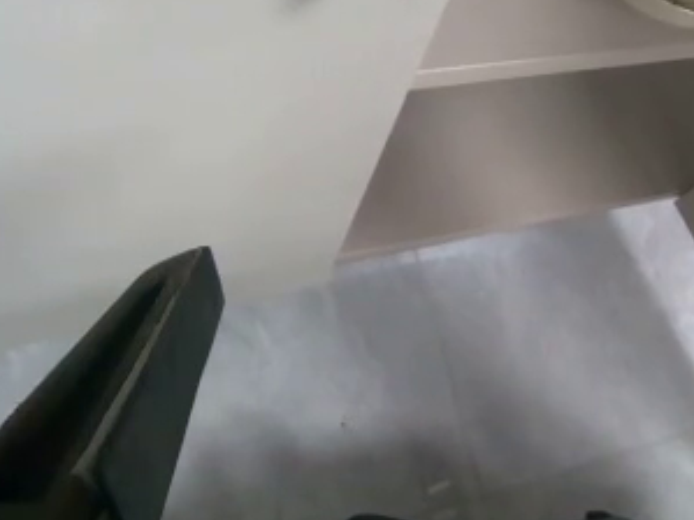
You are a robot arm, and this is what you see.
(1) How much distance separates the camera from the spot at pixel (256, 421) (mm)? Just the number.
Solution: 707
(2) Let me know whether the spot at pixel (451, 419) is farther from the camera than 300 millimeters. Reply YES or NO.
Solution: YES
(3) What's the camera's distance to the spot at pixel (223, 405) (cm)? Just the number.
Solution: 70.6
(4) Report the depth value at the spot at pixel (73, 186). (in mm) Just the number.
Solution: 350
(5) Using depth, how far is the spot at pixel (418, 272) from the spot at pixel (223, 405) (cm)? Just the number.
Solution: 23.0
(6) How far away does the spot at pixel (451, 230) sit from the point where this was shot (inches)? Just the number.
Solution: 24.8
